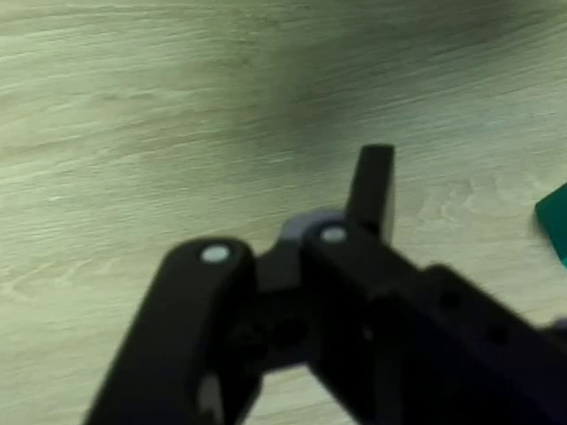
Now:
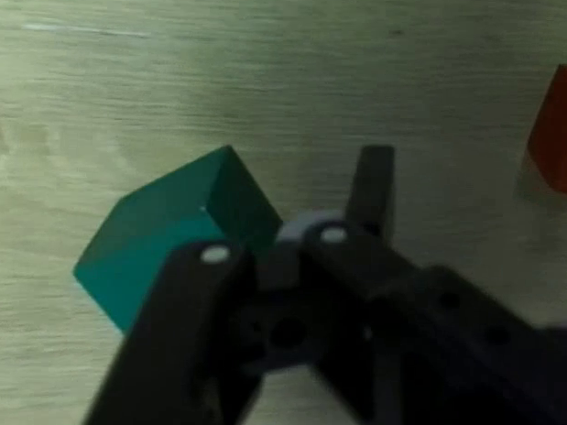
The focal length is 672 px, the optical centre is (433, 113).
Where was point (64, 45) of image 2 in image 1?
[507, 128]
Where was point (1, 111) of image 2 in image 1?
[470, 172]
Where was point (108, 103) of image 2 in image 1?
[530, 154]
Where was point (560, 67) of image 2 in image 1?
out of view
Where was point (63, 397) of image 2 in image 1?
hidden
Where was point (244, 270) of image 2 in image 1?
on the gripper
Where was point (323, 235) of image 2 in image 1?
on the gripper
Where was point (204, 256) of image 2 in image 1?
on the gripper
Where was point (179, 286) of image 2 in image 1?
on the gripper
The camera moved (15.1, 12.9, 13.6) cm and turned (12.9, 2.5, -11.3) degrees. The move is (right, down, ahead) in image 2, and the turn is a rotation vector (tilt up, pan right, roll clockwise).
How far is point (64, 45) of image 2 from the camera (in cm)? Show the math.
Match in image 1: (507, 128)
Lens distortion: small
With the camera's turn undone = (507, 128) rotated by (-12.9, -2.5, 11.3) degrees = (460, 293)
Parallax in x = 460 - 64 = 396 px
Pixels from centre = 460 - 433 = 27 px
Depth = (focal length * move right - pixels from centre * move ahead) / parallax = (672 * 15.1 - 27 * 13.6) / 396 = (10147.2 - 367.2) / 396 = 9780 / 396 = 24.7 cm
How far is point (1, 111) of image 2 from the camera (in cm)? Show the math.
Match in image 1: (470, 172)
Lens distortion: small
With the camera's turn undone = (470, 172) rotated by (-12.9, -2.5, 11.3) degrees = (414, 333)
Parallax in x = 414 - 1 = 413 px
Pixels from centre = 414 - 433 = -19 px
Depth = (focal length * move right - pixels from centre * move ahead) / parallax = (672 * 15.1 - (-19) * 13.6) / 413 = (10147.2 - (-258.4)) / 413 = 10405.6 / 413 = 25.2 cm
